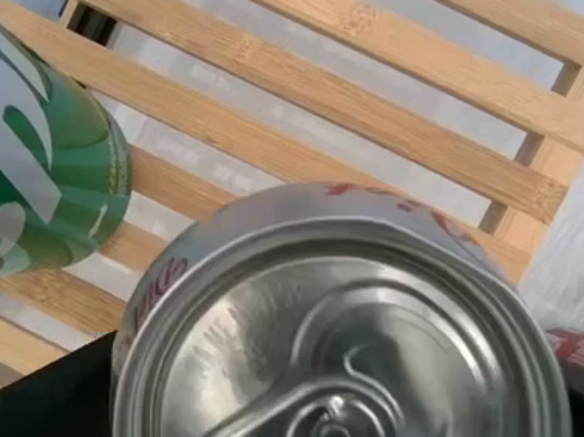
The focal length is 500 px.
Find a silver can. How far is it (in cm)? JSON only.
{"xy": [340, 411], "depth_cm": 7.3}
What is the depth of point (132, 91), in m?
0.184
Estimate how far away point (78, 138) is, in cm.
12.9
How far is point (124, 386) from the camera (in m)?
0.074
